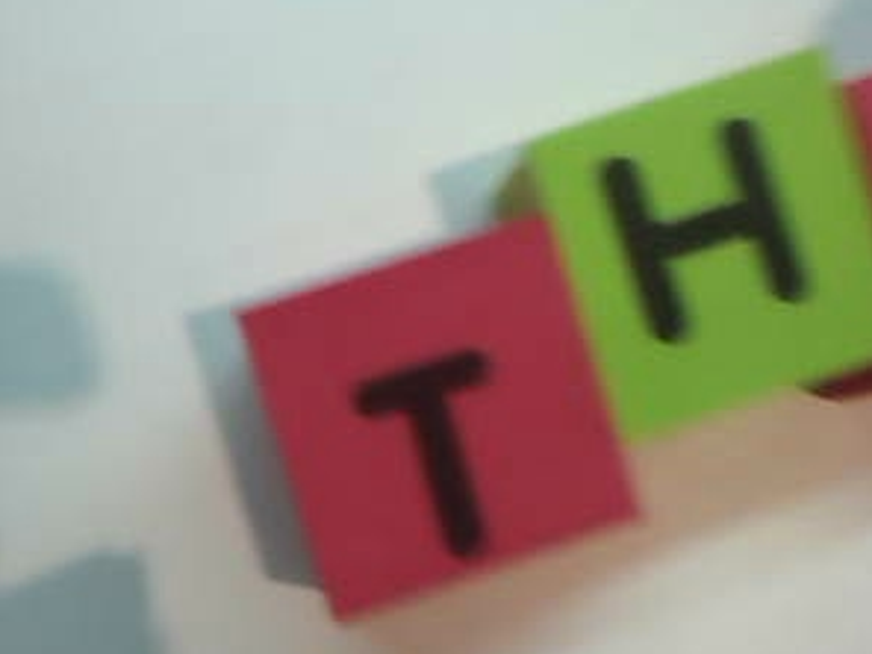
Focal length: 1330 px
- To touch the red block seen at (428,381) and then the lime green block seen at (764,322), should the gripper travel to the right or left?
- Right.
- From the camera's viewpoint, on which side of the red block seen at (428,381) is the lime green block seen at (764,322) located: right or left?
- Right.
